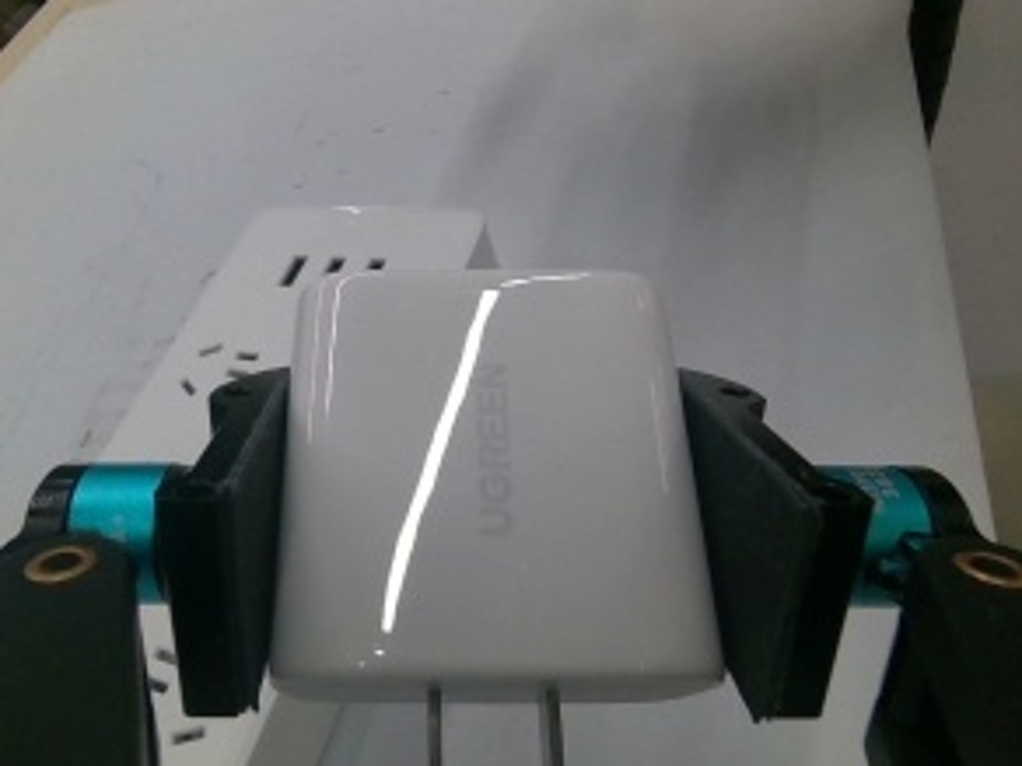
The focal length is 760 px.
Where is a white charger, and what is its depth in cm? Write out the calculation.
Location: (495, 568)
Endpoints: (290, 487), (692, 483)
Size in the image = sqrt((692 - 290)^2 + (487 - 483)^2) = 402 px
Actual size: about 4.0 cm
Distance from the camera = focal length * actual size / size in the image = 760 * 4.0 / 402 = 7.6 cm
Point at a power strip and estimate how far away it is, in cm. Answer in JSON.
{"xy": [236, 760], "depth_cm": 15.3}
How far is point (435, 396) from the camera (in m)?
0.08
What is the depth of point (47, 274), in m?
0.34
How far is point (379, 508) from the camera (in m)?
0.07
